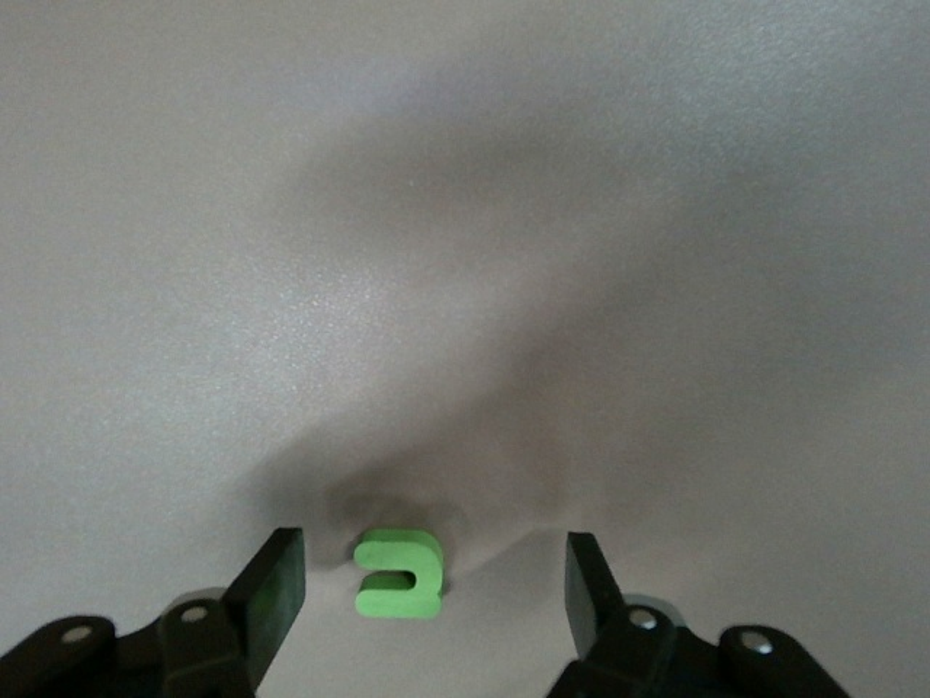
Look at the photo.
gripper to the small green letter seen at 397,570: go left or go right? left
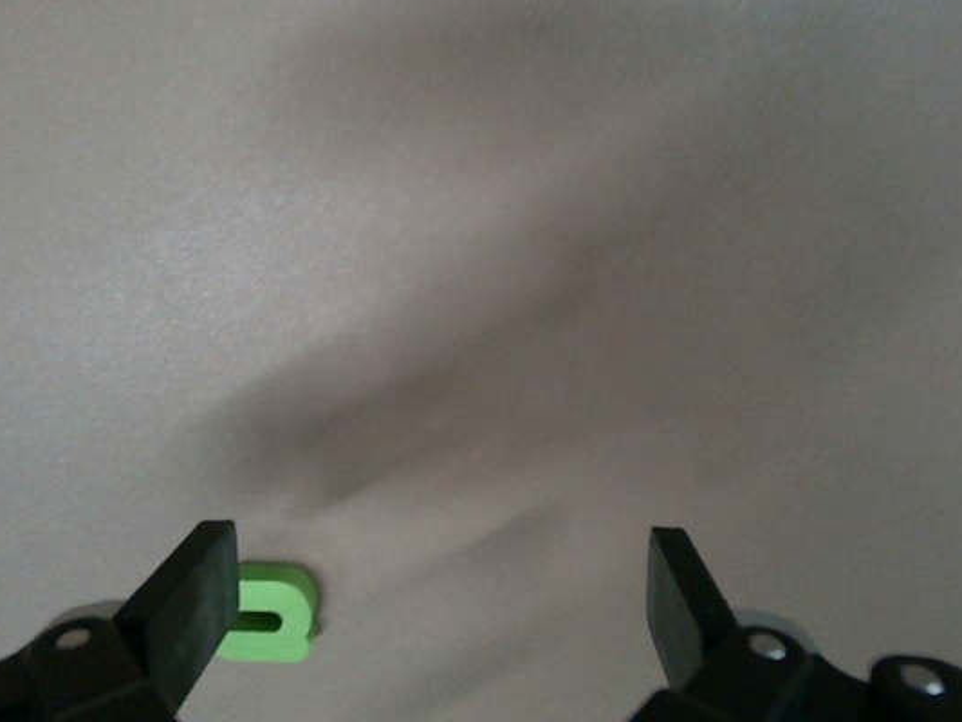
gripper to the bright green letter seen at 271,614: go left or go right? left
